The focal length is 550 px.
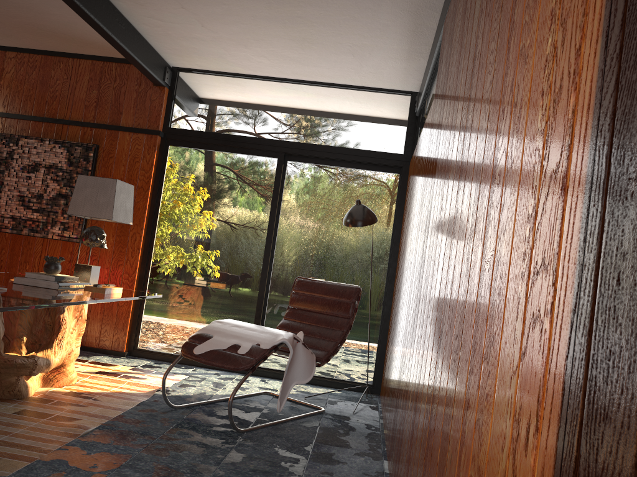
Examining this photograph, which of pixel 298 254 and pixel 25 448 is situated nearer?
pixel 25 448

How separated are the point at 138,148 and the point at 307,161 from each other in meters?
1.48

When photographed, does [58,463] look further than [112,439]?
No

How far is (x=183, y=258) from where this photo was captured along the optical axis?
4.80m

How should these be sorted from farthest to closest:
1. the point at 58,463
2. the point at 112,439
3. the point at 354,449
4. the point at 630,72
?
1. the point at 354,449
2. the point at 112,439
3. the point at 58,463
4. the point at 630,72

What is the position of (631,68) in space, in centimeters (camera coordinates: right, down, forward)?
(31, -17, 55)

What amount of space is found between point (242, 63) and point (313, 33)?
979 mm

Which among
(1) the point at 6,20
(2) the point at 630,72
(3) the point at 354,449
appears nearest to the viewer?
(2) the point at 630,72

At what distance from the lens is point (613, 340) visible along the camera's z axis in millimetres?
510

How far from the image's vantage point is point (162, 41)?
436 cm

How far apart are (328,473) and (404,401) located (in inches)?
22.1

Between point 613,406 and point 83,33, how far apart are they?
4.82m

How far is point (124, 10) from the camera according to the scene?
3887 mm

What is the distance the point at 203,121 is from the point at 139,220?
40.6 inches

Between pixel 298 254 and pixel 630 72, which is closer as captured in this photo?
pixel 630 72

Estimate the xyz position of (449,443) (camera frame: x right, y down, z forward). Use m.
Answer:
(0.30, 0.47, 1.25)

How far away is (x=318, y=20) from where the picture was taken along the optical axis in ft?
11.9

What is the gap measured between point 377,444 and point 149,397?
1462 mm

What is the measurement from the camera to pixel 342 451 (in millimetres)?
2980

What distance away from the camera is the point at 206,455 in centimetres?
264

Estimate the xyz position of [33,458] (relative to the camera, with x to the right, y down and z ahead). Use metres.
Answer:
(-1.20, 0.93, 2.32)

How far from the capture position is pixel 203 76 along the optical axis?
193 inches

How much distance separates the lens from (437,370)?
158cm
